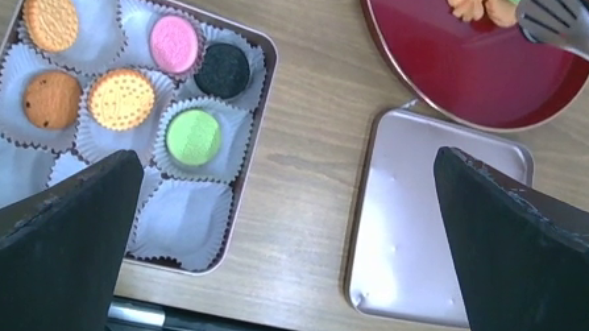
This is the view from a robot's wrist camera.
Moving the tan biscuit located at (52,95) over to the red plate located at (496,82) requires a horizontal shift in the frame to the right.
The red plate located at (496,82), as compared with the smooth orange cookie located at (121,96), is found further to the right in the image.
